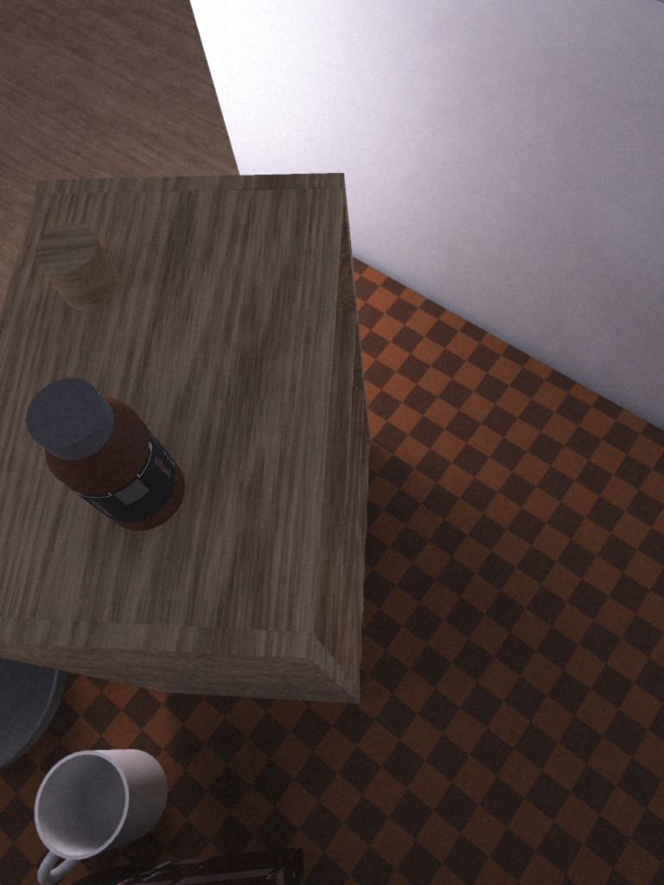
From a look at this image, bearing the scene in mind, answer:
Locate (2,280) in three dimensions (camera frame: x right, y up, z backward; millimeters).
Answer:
(-876, 431, -1821)

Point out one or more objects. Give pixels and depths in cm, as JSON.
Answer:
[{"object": "bottle", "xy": [105, 454], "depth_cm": 27.6}]

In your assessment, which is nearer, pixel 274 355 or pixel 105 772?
pixel 274 355

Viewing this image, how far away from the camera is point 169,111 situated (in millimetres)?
2019

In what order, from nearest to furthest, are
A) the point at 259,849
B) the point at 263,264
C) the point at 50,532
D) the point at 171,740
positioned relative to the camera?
the point at 50,532, the point at 263,264, the point at 259,849, the point at 171,740

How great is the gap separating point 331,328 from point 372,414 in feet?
1.42

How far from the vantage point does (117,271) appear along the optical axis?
1.322ft

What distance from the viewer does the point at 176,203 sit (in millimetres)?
426

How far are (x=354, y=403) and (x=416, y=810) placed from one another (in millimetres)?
385

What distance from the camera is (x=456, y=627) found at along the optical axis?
2.302 ft

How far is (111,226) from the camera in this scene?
0.42 metres

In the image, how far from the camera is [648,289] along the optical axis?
0.63 meters

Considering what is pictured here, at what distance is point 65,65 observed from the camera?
2.14 m

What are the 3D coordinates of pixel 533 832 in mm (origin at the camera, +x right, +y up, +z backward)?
(183, -355, -624)

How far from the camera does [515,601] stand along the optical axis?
2.318ft

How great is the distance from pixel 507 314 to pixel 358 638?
408 mm

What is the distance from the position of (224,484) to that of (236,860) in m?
0.42

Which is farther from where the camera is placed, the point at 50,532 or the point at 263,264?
the point at 263,264
